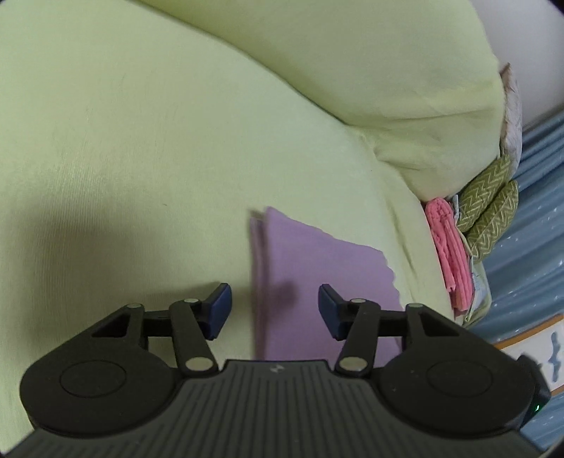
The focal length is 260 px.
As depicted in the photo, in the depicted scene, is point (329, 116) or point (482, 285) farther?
point (482, 285)

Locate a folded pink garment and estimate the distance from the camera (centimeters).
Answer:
[451,257], 76.7 centimeters

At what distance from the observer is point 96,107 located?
0.501ft

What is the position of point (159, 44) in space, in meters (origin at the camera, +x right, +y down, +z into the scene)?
(-0.132, -0.211, 0.231)

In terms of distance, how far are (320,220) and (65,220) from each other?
260 millimetres

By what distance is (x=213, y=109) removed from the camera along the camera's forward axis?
251 millimetres

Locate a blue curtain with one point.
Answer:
(529, 247)

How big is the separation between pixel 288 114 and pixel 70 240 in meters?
0.34

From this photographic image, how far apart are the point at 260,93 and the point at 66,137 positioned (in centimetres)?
27.8

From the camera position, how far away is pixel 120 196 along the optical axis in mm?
148

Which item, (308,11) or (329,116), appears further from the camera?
(329,116)

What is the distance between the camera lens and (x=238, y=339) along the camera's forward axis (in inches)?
6.54

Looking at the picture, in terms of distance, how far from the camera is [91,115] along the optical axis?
148 mm

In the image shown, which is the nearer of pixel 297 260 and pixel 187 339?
pixel 187 339

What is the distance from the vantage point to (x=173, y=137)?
0.650 feet

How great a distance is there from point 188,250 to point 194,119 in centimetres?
12.8

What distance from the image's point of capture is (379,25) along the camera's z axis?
0.31 m

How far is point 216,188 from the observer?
21.0 centimetres

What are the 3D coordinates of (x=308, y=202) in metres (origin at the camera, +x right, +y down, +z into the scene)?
(0.041, -0.028, 0.307)
